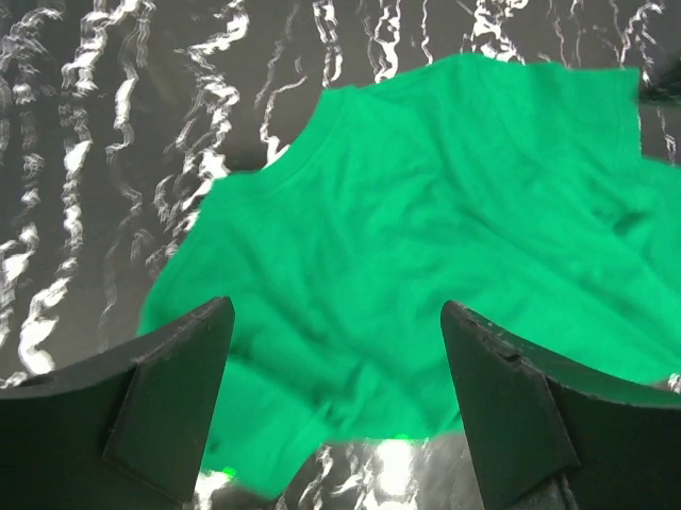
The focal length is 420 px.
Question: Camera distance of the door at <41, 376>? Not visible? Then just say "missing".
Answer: missing

Question: Report the depth value at pixel <301, 204>.
Answer: 371mm, roughly.

Question: Locate the green shirt with one point. Not visible? Then just say "missing".
Answer: <426, 213>

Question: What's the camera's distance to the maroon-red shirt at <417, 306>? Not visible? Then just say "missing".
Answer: missing

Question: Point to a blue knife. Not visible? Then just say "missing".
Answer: missing

